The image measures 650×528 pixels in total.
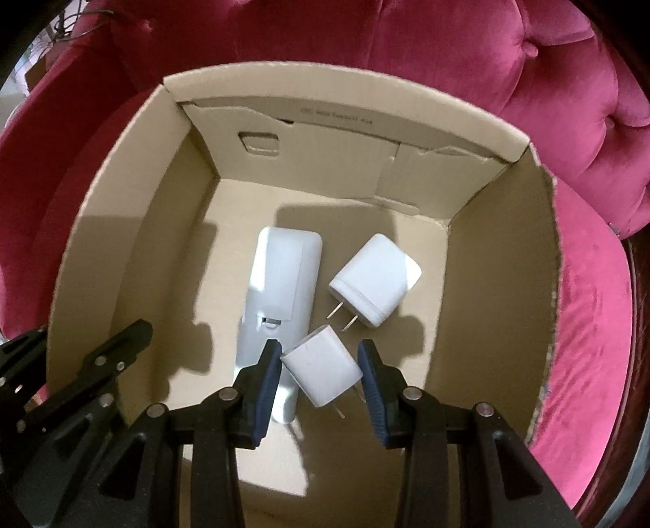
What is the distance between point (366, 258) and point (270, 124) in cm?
10.4

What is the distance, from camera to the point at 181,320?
17.3 cm

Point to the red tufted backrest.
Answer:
(487, 53)

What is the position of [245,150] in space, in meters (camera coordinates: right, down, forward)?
(-0.054, -0.094, 0.158)

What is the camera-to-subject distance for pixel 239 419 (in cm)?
7.0

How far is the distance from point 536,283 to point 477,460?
0.075 metres

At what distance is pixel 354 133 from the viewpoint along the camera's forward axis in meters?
0.124

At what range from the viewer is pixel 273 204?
19.3 centimetres

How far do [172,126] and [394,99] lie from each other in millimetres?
129

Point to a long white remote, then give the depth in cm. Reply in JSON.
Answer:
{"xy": [280, 284], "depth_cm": 16.2}

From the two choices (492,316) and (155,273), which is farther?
(155,273)

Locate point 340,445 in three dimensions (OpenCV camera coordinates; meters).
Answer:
(0.015, 0.120, 0.154)

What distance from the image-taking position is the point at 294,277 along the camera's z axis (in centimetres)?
16.3

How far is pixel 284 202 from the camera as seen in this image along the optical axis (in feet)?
0.635

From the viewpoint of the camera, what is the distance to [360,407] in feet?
0.526

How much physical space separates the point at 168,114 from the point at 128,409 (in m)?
0.202

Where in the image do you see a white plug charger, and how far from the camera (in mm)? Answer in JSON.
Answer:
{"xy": [375, 280], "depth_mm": 152}

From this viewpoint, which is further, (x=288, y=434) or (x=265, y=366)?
(x=288, y=434)

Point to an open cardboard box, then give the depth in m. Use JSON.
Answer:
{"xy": [499, 284], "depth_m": 0.107}

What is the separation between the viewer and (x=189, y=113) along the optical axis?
0.119 meters

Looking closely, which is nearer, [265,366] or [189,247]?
[265,366]
